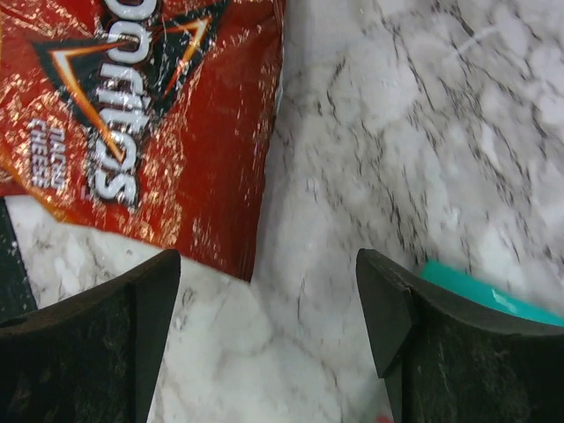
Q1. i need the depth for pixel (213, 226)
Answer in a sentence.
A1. The camera is separated from pixel (213, 226) by 187 mm.

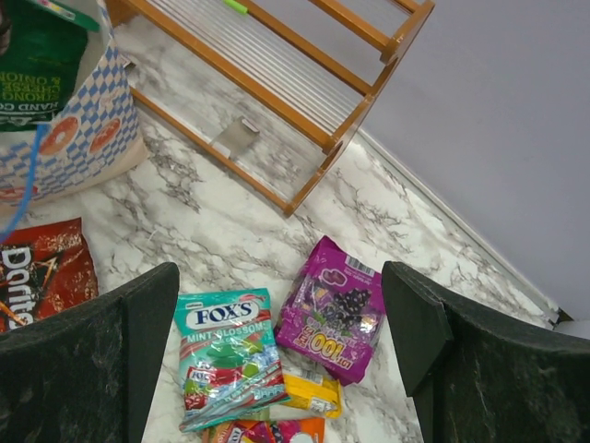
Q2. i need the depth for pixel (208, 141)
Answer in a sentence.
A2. The camera is separated from pixel (208, 141) by 620 mm.

